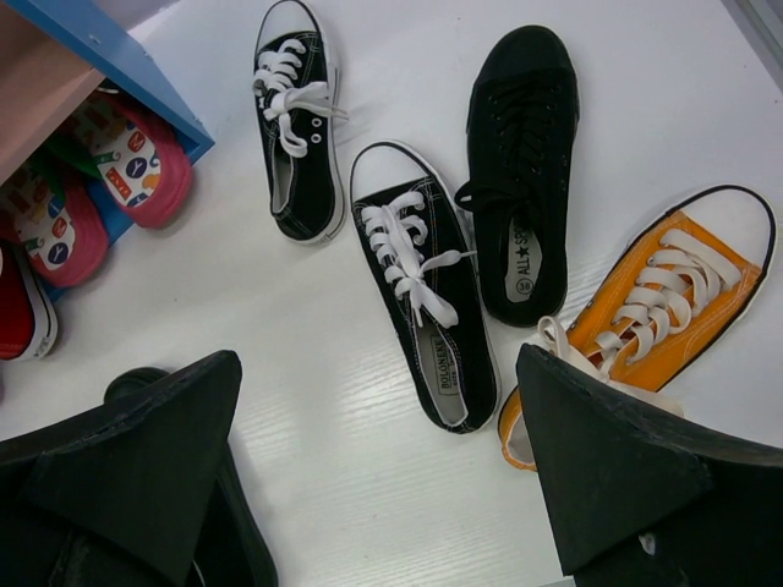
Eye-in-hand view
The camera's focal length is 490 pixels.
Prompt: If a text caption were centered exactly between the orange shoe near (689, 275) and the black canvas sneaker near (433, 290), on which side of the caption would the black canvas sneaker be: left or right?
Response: left

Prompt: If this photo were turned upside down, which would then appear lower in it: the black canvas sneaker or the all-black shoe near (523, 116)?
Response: the all-black shoe

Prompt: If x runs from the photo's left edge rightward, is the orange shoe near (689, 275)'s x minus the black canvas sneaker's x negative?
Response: no

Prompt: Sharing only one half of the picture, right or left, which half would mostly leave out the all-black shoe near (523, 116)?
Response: left

